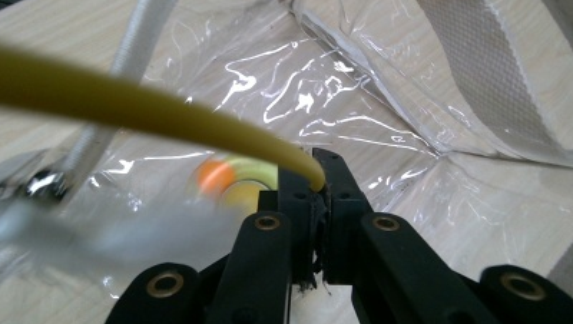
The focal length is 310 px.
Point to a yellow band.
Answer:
[142, 109]

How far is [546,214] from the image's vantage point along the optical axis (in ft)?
0.880

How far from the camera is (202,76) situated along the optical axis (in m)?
0.269

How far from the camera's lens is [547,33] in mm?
324

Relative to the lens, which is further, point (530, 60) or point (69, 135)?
point (530, 60)

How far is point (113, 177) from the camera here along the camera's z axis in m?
0.237

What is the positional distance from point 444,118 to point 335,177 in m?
0.228

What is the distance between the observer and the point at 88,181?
234 mm

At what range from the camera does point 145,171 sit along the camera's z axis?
242 millimetres

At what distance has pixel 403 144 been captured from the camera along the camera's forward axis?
0.270m

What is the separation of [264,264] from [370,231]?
26 mm

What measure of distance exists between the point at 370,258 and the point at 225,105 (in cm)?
21.9

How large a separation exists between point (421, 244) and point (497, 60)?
0.277 ft

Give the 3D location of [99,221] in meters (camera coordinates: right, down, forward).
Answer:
(-0.139, 0.044, 0.228)

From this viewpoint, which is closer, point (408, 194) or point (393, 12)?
point (408, 194)

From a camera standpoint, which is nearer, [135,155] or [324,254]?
[324,254]

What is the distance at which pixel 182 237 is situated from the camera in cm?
23.2

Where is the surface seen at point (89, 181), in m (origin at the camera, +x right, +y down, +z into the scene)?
(-0.151, 0.015, 0.234)
